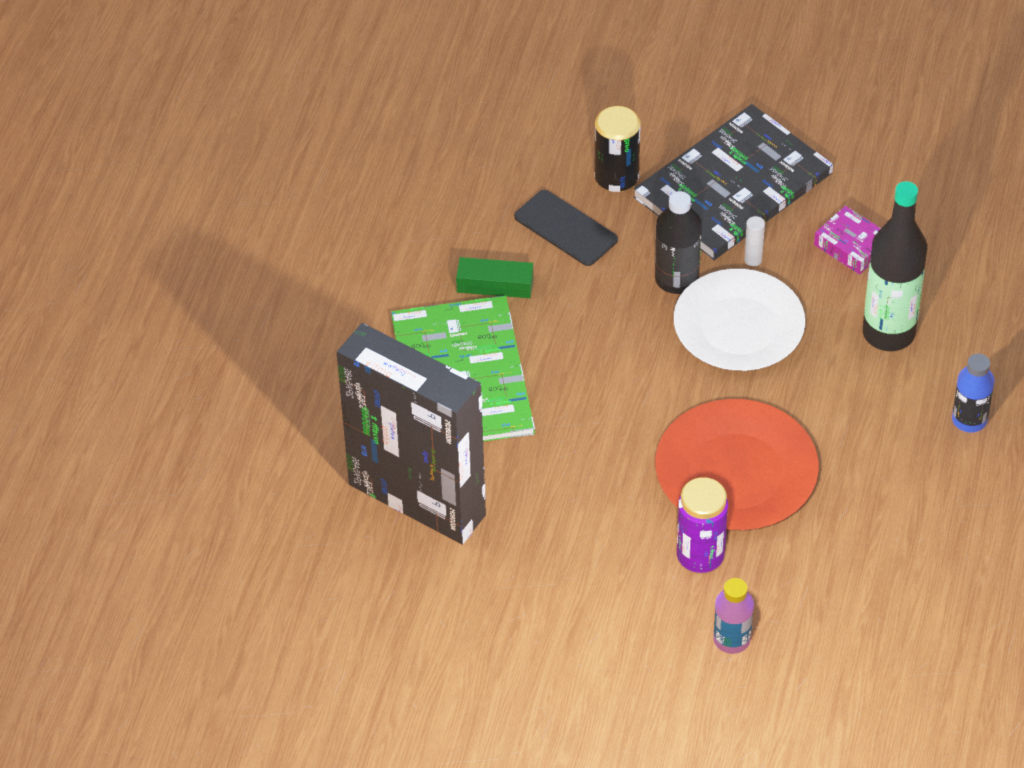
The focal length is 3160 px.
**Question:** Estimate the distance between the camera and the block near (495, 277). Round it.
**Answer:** 4.5 meters

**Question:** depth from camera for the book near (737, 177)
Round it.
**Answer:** 4.6 meters

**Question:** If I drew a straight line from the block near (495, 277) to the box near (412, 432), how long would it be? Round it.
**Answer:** 0.4 meters

